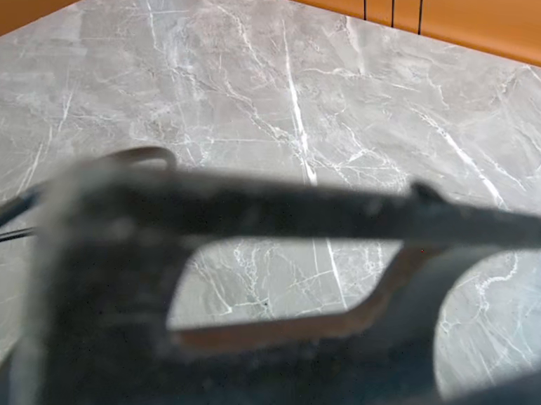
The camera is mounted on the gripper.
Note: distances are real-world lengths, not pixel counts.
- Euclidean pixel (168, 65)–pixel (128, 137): 111 millimetres
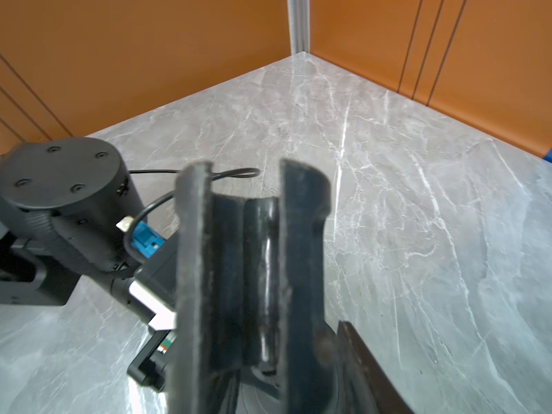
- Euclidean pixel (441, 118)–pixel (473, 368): 372 millimetres
